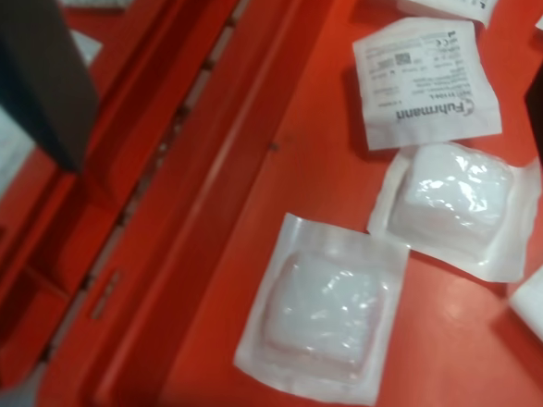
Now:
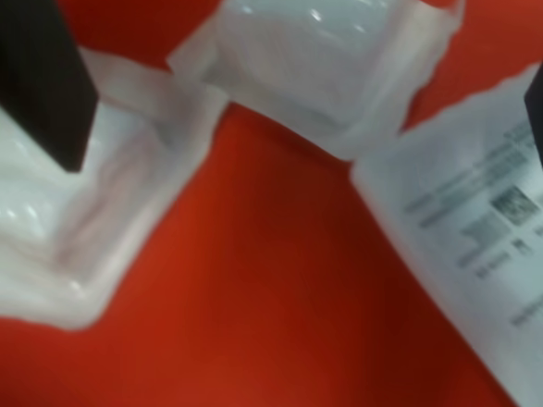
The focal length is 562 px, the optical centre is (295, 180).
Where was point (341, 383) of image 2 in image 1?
out of view
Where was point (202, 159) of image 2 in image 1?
[402, 289]
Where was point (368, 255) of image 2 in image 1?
[515, 338]
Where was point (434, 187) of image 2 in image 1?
out of view
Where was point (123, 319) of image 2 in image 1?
[392, 393]
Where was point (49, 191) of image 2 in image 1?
[354, 333]
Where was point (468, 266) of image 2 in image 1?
out of view
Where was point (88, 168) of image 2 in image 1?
[368, 316]
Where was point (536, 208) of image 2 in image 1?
out of view
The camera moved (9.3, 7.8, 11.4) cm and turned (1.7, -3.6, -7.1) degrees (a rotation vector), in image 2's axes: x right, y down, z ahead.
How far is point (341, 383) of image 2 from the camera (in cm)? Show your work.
Match in image 1: out of view, so can't triangulate
Depth ≈ 13.7 cm
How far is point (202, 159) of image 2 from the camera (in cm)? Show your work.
Match in image 1: (402, 289)
Lens distortion: small
Without the rotation = (402, 289) rotated by (-1.7, 3.6, 7.1) degrees = (424, 323)
Disparity in x = 424 − 202 = 222 px
Pixels from centre = 424 − 295 = 129 px
Depth = (focal length × move right − pixels from centre × move ahead) / disparity = (562 × 9.3 − 129 × 11.4) / 222 = (5226.6 − 1470.6) / 222 = 3756 / 222 = 16.9 cm
